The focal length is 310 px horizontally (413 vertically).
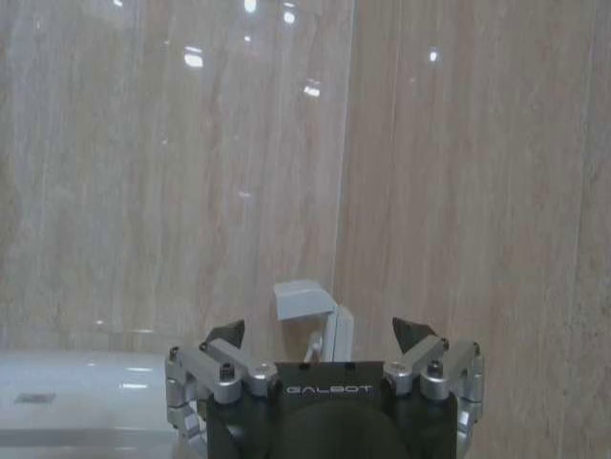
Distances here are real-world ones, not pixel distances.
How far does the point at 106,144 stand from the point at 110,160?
0.026 meters

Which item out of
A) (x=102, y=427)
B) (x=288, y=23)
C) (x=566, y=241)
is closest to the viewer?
(x=566, y=241)

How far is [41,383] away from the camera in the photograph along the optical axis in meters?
0.420

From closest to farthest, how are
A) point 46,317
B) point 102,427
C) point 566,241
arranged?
point 566,241 < point 102,427 < point 46,317

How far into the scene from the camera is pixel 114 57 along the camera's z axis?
658mm

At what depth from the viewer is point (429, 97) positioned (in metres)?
0.438

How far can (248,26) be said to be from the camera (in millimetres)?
728

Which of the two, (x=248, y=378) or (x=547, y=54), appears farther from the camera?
(x=547, y=54)

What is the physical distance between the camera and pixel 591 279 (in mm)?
221

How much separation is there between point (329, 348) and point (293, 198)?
275 mm

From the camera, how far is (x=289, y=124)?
0.733 metres

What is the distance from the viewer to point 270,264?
71.1 cm

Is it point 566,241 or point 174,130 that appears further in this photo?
point 174,130

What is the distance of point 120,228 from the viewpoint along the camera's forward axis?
2.116 feet

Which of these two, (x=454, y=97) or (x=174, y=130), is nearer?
(x=454, y=97)

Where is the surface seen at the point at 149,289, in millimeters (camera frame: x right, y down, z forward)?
(-342, 93, 654)

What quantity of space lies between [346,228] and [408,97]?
0.892 ft

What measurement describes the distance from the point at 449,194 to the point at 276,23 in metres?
0.560

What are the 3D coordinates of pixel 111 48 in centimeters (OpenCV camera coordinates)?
(-42.8, -29.6, 65.9)

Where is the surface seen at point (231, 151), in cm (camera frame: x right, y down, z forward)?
(-17.7, -13.6, 69.9)

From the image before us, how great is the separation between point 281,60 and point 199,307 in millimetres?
471

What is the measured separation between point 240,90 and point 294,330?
0.436m

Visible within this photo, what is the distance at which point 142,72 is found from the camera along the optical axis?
2.193ft
